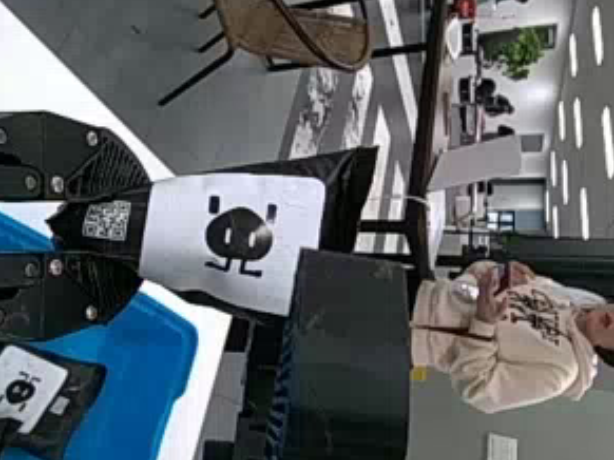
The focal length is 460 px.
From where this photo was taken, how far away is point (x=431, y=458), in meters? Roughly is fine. Its depth is about 2.16 meters.
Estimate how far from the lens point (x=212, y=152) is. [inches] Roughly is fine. Roughly 78 inches from the viewpoint.
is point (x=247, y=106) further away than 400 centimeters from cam no
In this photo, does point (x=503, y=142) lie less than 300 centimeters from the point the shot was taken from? yes
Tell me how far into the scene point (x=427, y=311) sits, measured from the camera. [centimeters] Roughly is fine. Approximately 156 centimeters.
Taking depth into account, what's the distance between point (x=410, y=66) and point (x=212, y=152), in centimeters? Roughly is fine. Roughly 475 centimeters.
